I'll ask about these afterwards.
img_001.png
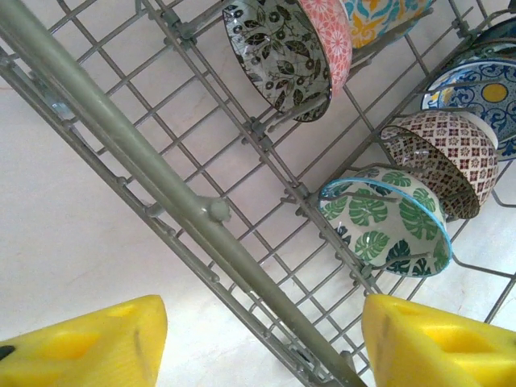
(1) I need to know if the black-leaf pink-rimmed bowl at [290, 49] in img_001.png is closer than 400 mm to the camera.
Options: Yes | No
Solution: Yes
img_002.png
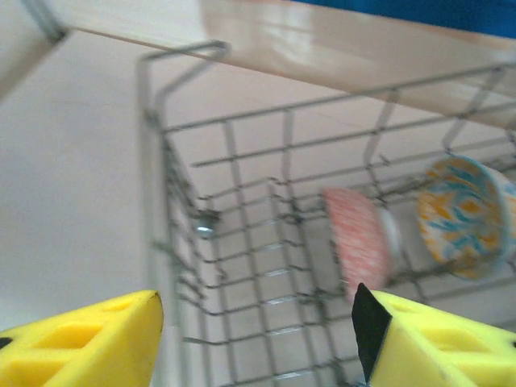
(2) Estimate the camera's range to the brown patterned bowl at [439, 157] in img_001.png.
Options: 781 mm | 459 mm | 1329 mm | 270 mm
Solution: 270 mm
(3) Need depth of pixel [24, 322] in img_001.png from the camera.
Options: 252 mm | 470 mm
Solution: 252 mm
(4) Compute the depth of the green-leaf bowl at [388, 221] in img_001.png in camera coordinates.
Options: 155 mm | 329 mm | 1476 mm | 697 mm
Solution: 329 mm
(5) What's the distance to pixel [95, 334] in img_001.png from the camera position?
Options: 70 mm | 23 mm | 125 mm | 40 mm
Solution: 70 mm
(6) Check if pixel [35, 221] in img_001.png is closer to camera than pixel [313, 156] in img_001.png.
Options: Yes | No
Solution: Yes
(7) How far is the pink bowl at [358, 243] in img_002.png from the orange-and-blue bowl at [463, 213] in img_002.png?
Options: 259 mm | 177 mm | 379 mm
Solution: 177 mm
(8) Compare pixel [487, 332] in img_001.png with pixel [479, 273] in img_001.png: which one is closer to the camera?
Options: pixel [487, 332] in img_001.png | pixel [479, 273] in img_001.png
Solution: pixel [487, 332] in img_001.png
